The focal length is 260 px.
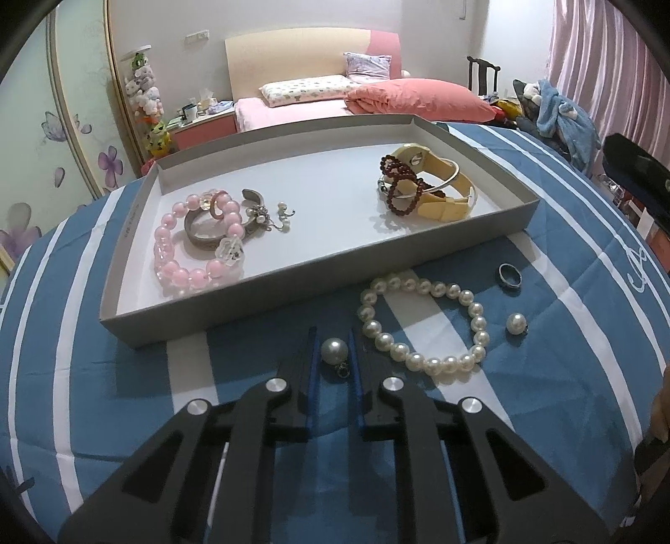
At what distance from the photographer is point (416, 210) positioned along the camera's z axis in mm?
190

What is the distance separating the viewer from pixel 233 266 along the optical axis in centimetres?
15.0

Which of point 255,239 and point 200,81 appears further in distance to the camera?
point 200,81

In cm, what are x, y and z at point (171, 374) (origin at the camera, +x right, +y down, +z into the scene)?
(-8.8, 5.5, 11.1)

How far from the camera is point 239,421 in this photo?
0.059 metres

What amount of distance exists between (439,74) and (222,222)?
113.75 inches

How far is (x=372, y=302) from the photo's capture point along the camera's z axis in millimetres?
137

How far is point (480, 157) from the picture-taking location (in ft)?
0.690

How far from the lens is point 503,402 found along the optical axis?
0.328 ft

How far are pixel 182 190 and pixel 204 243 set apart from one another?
0.360ft

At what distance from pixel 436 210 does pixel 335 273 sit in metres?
0.098

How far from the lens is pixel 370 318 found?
0.130 m

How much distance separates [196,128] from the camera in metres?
1.337

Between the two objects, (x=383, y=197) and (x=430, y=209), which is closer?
(x=430, y=209)

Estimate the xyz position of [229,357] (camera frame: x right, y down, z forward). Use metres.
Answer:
(-0.054, 0.044, 0.120)

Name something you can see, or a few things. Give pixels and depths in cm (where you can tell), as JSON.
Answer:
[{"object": "yellow watch", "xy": [443, 196], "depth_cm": 17.4}, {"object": "dark ring", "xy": [508, 275]}, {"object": "pink bead bracelet", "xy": [185, 251]}, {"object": "blue-and-white striped cloth", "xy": [124, 377], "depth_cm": 10.5}, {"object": "shallow grey tray", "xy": [292, 278], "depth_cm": 11.9}, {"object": "pearl bracelet", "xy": [422, 322]}]

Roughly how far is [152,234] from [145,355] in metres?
0.114

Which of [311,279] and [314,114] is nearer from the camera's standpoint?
[311,279]
